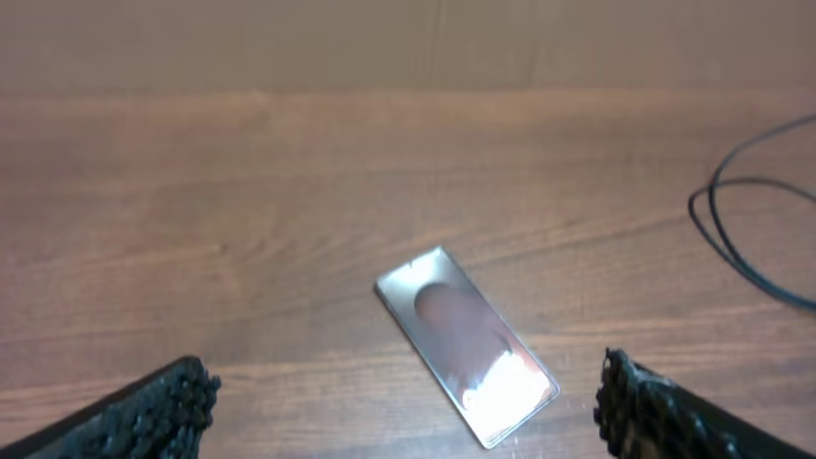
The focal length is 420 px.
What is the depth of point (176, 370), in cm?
8.4
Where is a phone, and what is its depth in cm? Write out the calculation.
Pixel: (497, 381)
Opposite edges: (410, 261), (524, 421)
Apparent span = sqrt((524 - 410)^2 + (421 - 261)^2) = 196 px
Actual span: about 16.2 cm
Distance from the camera = focal length * actual span / apparent span = 420 * 16.2 / 196 = 34.7 cm
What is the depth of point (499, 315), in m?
0.365
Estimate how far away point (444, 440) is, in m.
0.307
